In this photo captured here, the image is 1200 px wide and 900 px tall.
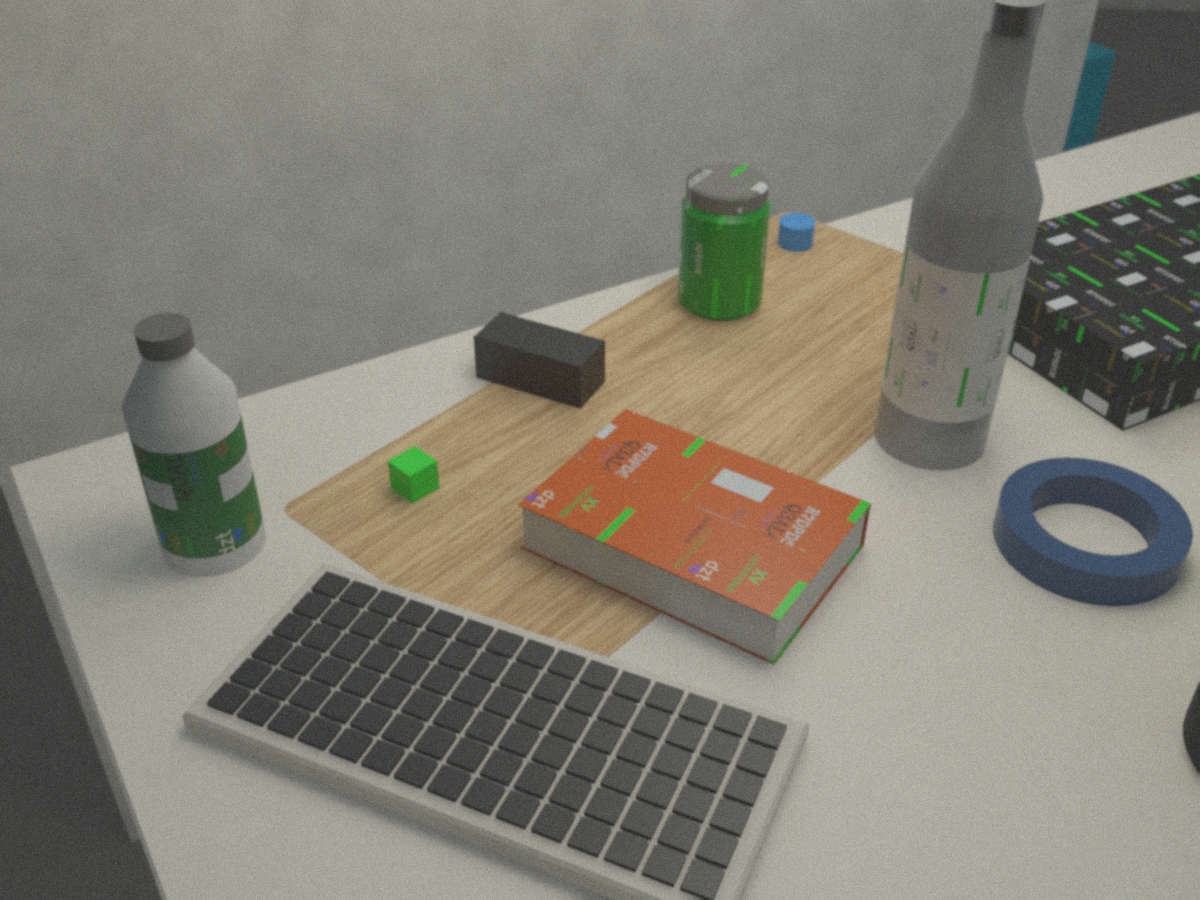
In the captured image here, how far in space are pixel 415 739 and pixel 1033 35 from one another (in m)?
0.505

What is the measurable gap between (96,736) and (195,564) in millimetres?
781

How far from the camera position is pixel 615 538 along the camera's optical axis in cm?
73.7

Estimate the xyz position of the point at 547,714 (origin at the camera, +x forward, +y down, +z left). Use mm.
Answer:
(655, 137, 27)

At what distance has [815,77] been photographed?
1.456 m

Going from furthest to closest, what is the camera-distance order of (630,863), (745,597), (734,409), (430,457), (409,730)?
(734,409), (430,457), (745,597), (409,730), (630,863)

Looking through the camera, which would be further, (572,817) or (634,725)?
(634,725)

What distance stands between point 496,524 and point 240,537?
156 millimetres

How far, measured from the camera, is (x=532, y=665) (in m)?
0.684

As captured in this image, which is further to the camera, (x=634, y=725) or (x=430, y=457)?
(x=430, y=457)

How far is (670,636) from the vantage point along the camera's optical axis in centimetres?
72.3

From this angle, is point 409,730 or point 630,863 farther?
point 409,730

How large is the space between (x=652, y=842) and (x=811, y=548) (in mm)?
210

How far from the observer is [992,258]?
0.749 m

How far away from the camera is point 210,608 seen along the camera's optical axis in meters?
0.740

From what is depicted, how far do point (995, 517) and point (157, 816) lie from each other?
51.6 cm

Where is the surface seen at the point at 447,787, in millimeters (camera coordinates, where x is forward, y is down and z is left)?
(618, 165, 75)

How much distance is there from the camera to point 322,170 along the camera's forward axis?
119.8 cm

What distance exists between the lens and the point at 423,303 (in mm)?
1339

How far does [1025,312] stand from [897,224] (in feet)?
0.754

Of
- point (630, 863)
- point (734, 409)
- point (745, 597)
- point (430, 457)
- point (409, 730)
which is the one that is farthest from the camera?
point (734, 409)

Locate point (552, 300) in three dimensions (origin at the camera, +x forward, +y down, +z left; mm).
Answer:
(1428, -169, 54)

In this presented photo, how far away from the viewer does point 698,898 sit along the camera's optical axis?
57.3 centimetres
